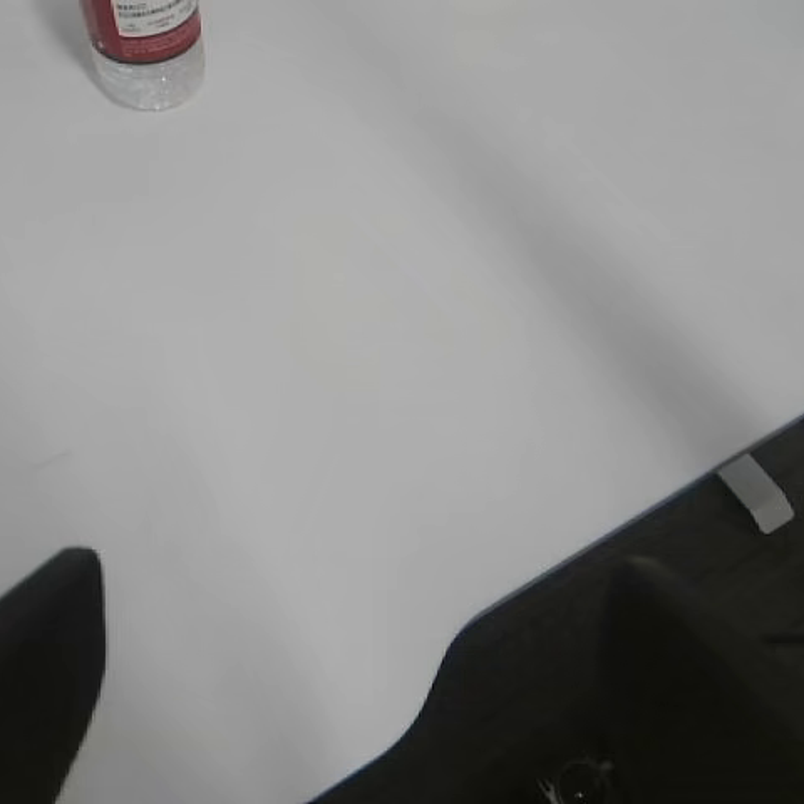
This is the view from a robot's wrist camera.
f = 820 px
The camera depth at the bottle at x=148, y=41 is 46 cm.
The lateral offset of the bottle at x=148, y=41 from the gripper fingertips is 12 cm left.
